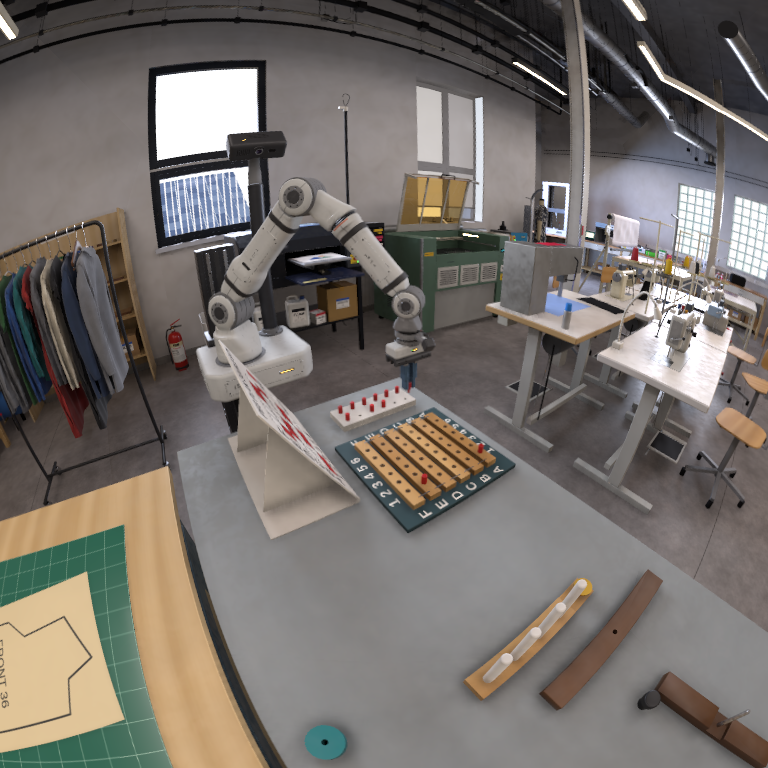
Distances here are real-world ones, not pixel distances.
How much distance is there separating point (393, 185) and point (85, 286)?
3.769 meters

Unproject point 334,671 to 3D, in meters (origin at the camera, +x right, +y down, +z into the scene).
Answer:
(-0.069, 0.400, 0.375)

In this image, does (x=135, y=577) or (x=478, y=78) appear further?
(x=478, y=78)

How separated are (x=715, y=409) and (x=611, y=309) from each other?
175.4cm

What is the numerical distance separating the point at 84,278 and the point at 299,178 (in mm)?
1342

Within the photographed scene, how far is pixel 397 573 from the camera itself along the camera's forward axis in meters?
0.527

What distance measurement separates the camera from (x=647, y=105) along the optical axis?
179.25 inches

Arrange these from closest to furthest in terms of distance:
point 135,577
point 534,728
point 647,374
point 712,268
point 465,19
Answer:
point 534,728, point 135,577, point 647,374, point 712,268, point 465,19

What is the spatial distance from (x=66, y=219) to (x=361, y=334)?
3267mm

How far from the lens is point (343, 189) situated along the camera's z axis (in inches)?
144.88

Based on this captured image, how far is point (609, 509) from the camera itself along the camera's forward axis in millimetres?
1577

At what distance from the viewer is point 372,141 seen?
11.721 feet

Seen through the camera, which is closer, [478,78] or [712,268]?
[712,268]

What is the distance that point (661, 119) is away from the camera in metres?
4.465

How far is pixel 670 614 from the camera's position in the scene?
368 mm

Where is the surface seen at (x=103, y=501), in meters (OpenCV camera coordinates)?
(-0.623, 0.261, 0.582)

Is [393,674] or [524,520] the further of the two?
[524,520]

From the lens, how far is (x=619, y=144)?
18.475ft

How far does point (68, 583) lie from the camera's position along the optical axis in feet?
1.271

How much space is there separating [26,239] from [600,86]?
679.7 centimetres

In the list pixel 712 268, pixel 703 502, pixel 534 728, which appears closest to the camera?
pixel 534 728

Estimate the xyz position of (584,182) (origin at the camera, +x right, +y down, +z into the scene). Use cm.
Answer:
(164.7, -165.5, 225.2)

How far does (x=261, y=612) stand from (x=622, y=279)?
10.479 ft
